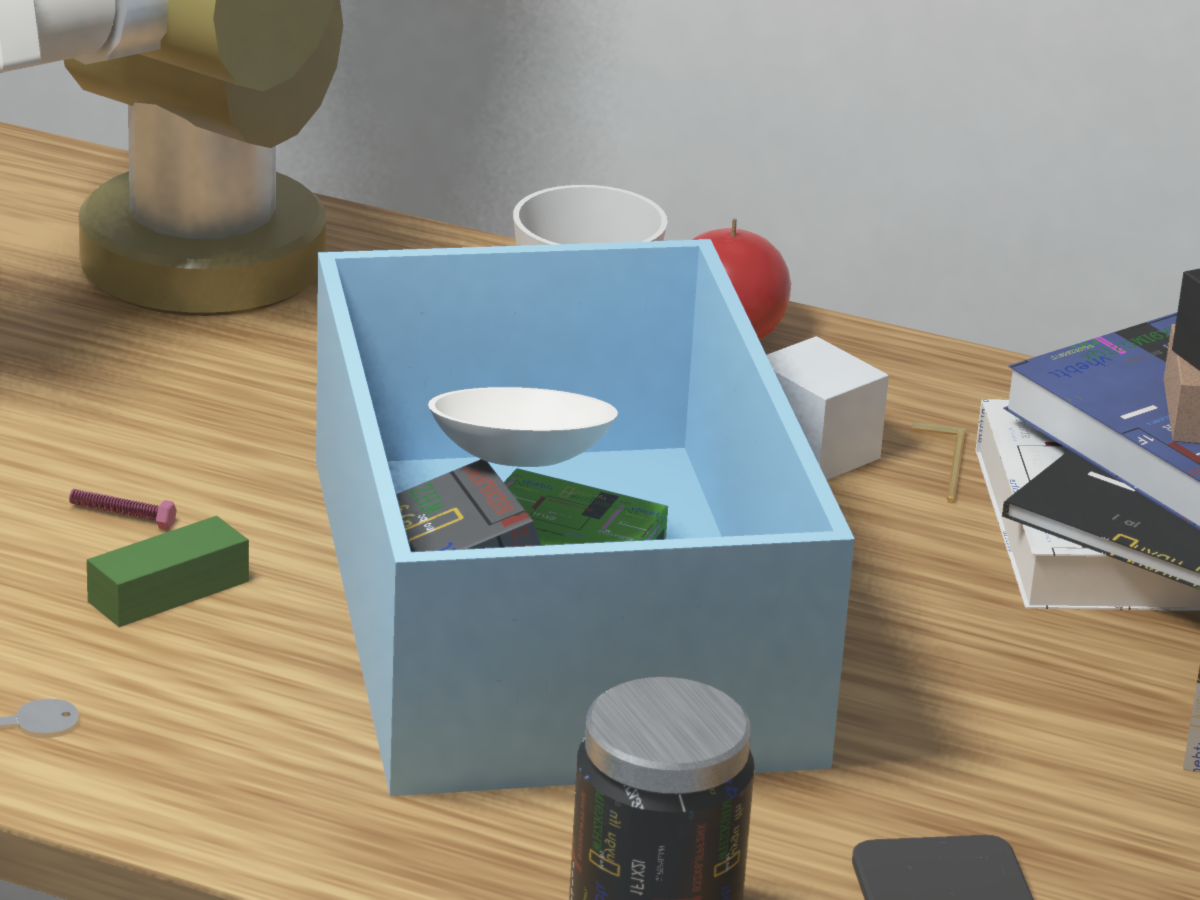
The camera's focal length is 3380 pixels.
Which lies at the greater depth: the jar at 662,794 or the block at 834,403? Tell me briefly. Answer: Probably the block.
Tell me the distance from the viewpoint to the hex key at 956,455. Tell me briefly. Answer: Estimated at 5.8 feet.
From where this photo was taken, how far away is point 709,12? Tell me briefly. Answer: 7.1 feet from the camera.
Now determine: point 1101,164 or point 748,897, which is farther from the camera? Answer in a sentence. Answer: Point 1101,164 sits farther back.
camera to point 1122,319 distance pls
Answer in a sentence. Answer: It's 7.0 feet away.
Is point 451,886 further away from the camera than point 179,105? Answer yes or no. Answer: no
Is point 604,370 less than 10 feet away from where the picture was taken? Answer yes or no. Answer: yes
